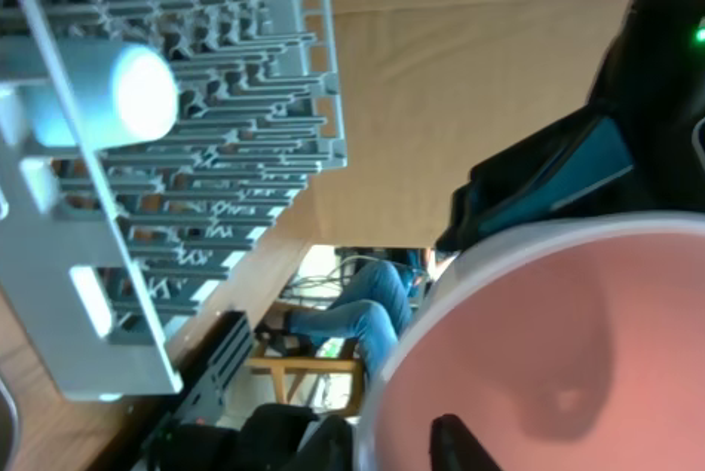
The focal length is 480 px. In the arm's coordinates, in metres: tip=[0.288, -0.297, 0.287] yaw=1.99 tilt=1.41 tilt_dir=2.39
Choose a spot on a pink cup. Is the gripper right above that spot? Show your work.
Pink cup: at (631, 343)
Spot straight below the gripper: (371, 437)
Offset right in the image ≈ 0.047 m
Offset up in the image ≈ 0.012 m
Image right, in the arm's axes = (cos(yaw), sin(yaw)) = (cos(1.99), sin(1.99)) = (-0.407, 0.913)
Image up, in the arm's axes = (-sin(yaw), cos(yaw)) = (-0.913, -0.407)
Move = offset right · image right + offset up · image up = 0.047 · (-0.407, 0.913) + 0.012 · (-0.913, -0.407) = (-0.030, 0.038) m
New position = tip + move = (0.288, -0.297) + (-0.030, 0.038) = (0.258, -0.259) m
Length of the move = √((-0.030)² + 0.038²) = 0.048 m
Lined up (within 0.02 m)? 0.048 ≥ 0.02, so no
